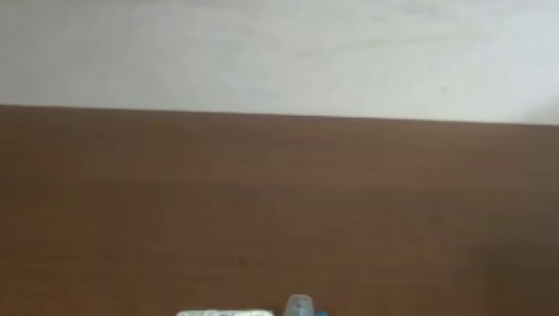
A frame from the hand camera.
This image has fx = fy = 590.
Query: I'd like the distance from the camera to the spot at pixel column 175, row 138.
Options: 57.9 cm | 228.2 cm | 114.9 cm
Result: 57.9 cm
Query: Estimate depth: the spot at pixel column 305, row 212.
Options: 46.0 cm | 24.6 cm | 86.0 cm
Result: 46.0 cm
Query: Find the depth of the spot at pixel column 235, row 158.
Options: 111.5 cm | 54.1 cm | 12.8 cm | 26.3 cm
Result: 54.1 cm
